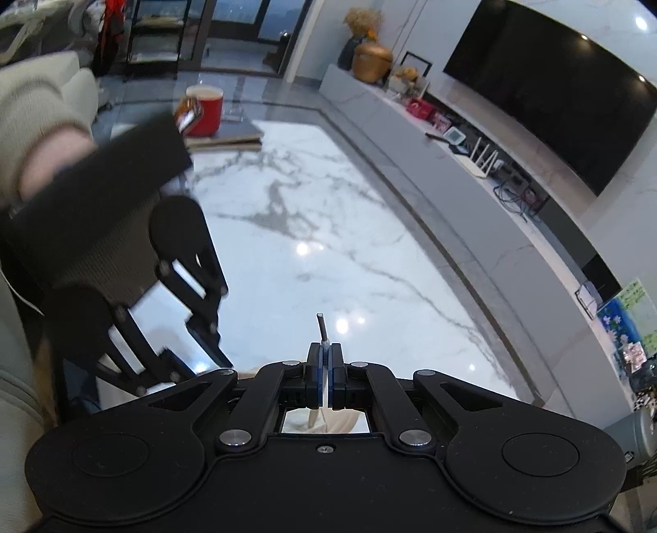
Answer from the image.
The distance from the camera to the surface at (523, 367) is 110.4 cm.
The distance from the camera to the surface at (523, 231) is 121.9 cm.
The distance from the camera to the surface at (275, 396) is 8.0 cm.
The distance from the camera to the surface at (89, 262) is 12.1 cm.
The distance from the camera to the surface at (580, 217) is 112.2 cm.
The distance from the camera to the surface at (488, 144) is 146.6 cm.
